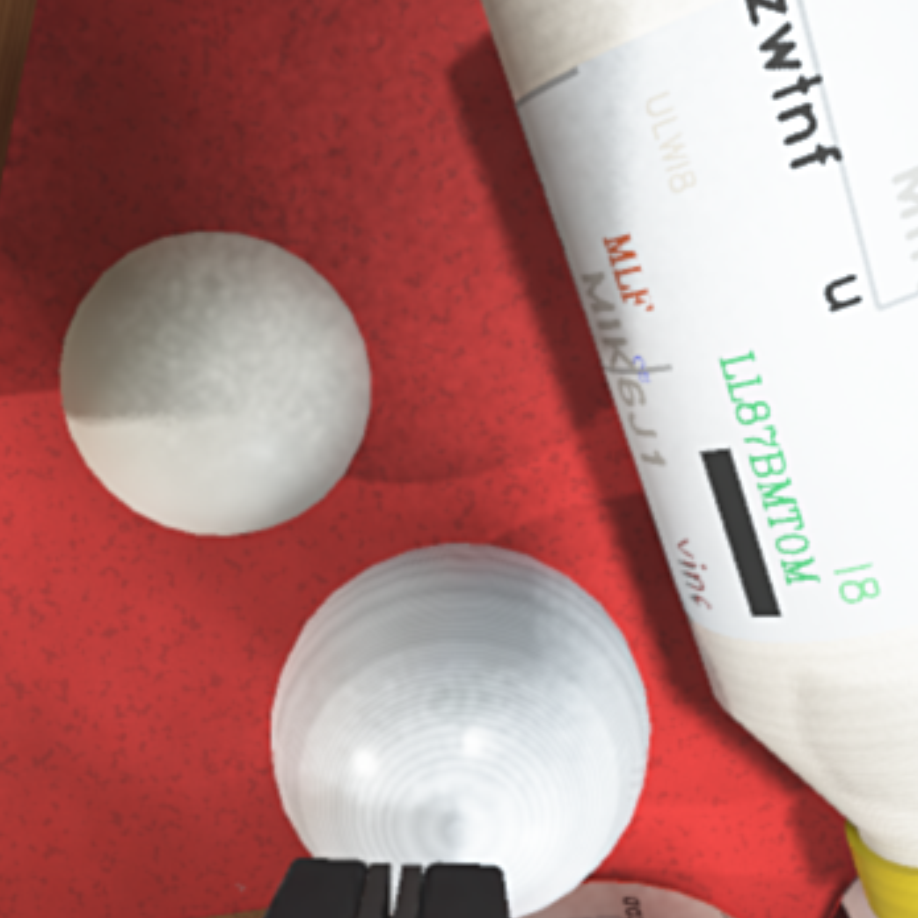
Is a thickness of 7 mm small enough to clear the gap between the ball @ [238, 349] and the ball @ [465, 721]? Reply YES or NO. YES
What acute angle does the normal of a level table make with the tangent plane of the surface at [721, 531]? ~39°
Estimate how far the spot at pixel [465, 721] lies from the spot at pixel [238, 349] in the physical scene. ~55 mm
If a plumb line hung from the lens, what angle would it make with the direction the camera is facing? ~13°
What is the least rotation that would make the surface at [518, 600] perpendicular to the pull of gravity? ~68°
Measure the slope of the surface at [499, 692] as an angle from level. ~36°
